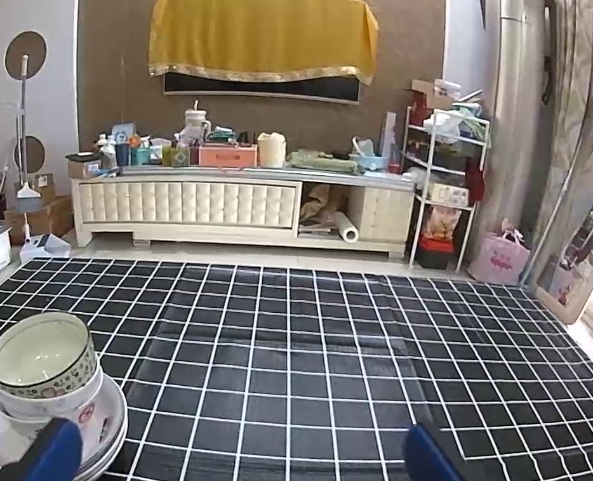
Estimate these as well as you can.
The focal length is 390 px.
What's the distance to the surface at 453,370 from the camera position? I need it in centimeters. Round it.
51
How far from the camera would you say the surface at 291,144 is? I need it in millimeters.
2115
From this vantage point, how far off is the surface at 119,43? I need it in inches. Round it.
72
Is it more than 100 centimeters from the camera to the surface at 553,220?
yes
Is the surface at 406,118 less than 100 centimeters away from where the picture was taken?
no
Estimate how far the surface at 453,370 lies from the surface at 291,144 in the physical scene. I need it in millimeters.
1773
